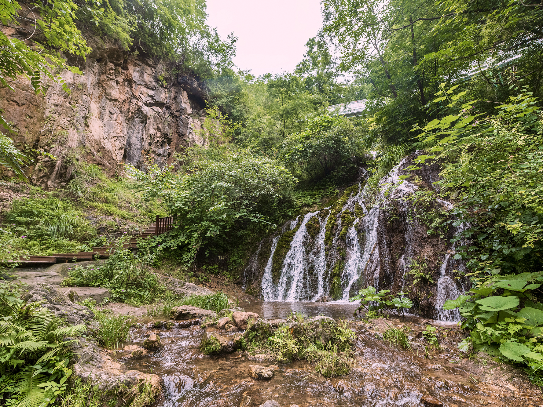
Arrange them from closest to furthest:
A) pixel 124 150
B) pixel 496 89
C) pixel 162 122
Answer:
pixel 496 89 → pixel 124 150 → pixel 162 122

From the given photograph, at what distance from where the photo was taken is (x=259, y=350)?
3.30 metres

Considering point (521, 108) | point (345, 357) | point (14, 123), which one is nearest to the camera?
point (345, 357)

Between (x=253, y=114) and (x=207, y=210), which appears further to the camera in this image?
(x=253, y=114)

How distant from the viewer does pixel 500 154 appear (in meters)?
3.75

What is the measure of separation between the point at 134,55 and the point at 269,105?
9751 mm

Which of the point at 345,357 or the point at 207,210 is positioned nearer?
the point at 345,357

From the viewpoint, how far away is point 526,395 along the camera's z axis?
226 centimetres

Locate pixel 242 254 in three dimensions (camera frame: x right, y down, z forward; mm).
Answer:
(-1271, 2181, 9371)

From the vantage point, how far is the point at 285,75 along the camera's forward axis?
16.2 metres

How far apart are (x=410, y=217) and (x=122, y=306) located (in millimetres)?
7552

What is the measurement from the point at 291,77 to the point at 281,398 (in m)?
17.6

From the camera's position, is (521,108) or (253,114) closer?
(521,108)

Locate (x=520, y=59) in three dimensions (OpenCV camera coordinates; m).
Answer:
(5.16, -3.01, 4.88)

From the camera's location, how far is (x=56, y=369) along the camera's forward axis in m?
2.11

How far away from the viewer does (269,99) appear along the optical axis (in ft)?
62.4

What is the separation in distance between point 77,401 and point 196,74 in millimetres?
20935

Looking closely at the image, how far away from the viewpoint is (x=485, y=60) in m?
5.10

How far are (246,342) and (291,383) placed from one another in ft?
3.25

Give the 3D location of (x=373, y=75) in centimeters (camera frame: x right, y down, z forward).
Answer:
(521, -661, 1171)

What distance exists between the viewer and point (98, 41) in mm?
11239

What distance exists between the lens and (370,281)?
20.4 ft

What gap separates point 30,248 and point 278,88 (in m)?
16.0
